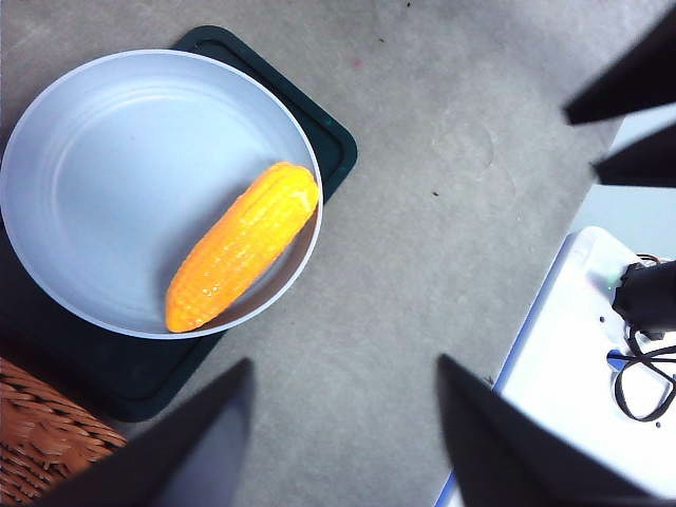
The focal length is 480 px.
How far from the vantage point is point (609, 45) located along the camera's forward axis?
541 millimetres

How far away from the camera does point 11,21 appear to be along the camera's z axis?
1.145 feet

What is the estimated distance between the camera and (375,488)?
1.149 ft

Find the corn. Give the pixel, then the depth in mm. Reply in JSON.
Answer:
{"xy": [244, 246], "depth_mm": 303}

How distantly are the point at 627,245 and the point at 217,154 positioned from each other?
0.399 metres

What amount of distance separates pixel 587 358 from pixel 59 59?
1.610 ft

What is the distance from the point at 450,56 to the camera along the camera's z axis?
18.39 inches

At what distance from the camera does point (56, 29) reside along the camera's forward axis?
14.06 inches

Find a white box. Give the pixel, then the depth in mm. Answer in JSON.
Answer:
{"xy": [592, 338], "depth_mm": 434}

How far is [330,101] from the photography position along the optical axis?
1.357 ft

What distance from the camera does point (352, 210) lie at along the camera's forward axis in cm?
39.7

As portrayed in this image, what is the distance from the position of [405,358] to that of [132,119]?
272 millimetres

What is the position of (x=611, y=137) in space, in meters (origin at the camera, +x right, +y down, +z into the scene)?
(0.279, -0.123, 0.508)

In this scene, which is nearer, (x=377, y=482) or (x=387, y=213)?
(x=377, y=482)

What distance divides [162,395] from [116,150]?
6.79 inches

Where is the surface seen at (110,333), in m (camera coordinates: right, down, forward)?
(-0.153, 0.052, 0.314)

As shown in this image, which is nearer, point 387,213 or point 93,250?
point 93,250

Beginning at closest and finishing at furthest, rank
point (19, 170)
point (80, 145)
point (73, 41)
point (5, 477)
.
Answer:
1. point (5, 477)
2. point (19, 170)
3. point (80, 145)
4. point (73, 41)

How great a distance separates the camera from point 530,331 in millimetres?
419
